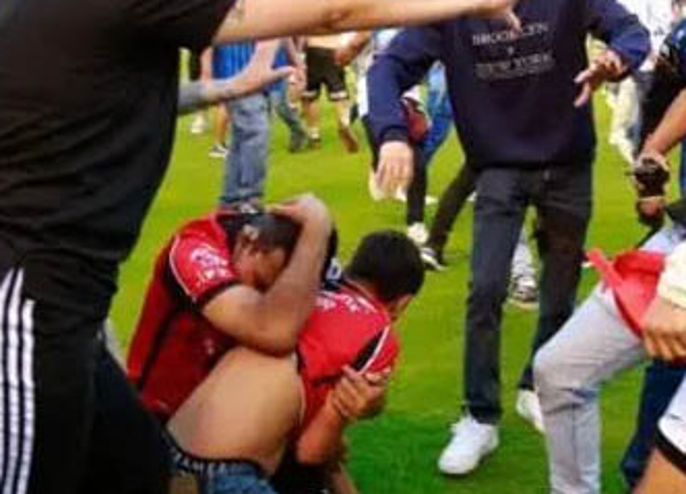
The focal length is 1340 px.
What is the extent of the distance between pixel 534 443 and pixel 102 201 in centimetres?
304

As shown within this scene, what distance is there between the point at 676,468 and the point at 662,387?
4.82ft

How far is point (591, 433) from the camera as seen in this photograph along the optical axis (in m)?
3.86

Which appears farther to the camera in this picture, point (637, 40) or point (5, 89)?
point (637, 40)

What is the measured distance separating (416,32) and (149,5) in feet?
9.08

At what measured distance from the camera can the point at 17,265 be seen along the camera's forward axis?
241 centimetres

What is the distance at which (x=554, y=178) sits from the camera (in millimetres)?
4872

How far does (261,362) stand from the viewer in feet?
11.4

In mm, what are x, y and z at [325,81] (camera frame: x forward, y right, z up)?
(13417, -171, 1644)

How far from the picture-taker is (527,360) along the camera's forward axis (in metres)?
6.22

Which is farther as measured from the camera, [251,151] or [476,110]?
[251,151]

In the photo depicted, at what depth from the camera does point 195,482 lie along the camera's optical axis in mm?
3507

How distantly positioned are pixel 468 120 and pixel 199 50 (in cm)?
266

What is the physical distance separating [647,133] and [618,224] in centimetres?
548

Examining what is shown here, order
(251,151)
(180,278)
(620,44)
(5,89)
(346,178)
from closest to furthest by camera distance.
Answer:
1. (5,89)
2. (180,278)
3. (620,44)
4. (251,151)
5. (346,178)

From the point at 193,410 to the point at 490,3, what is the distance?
5.01 feet

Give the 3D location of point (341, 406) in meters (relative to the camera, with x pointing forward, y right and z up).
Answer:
(3.65, 0.00, -0.43)

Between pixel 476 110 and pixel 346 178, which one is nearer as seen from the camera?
pixel 476 110

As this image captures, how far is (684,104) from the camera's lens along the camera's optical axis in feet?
13.7

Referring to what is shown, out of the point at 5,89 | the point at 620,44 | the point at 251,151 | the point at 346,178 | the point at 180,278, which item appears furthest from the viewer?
the point at 346,178

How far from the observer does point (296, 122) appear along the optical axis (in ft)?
48.7

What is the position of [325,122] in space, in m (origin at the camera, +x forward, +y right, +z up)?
(17.79, -0.23, 1.64)

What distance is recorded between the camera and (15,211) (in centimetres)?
241
